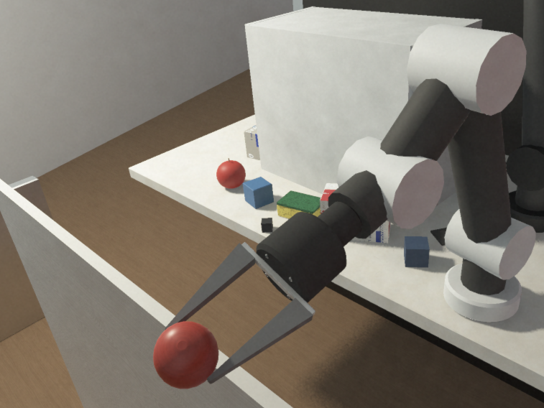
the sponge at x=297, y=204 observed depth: 101 cm
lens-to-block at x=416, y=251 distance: 84 cm
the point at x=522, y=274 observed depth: 82 cm
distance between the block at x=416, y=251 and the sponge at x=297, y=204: 27 cm
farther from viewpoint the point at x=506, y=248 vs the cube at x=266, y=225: the cube at x=266, y=225
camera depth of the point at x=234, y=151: 135 cm
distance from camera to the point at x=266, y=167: 122 cm
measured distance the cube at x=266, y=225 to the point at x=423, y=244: 30 cm
